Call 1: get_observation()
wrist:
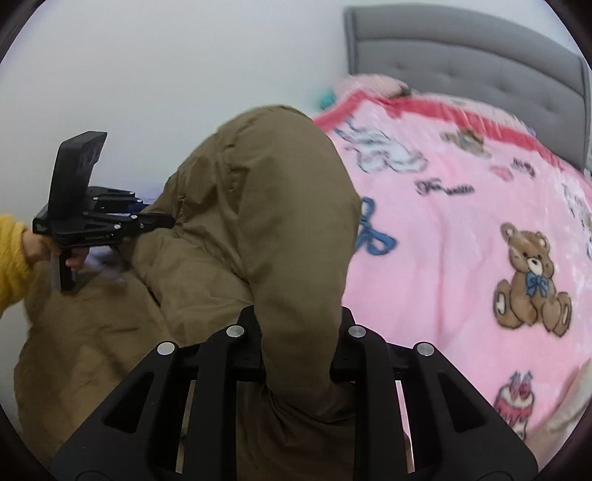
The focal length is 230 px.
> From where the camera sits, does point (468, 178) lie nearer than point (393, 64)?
Yes.
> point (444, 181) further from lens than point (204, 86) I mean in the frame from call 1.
No.
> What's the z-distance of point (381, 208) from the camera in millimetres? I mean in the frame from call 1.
372 mm.
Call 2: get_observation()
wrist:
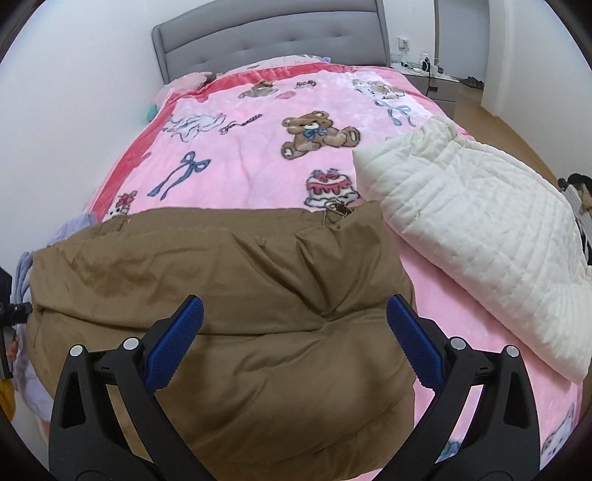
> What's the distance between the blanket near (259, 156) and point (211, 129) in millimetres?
284 mm.
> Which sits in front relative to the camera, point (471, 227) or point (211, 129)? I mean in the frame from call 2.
Point (471, 227).
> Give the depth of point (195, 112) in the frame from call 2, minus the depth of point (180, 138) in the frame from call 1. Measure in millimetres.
161 mm.
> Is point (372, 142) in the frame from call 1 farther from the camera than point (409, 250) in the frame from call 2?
Yes.
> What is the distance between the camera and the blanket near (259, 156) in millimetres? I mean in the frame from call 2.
492 mm.
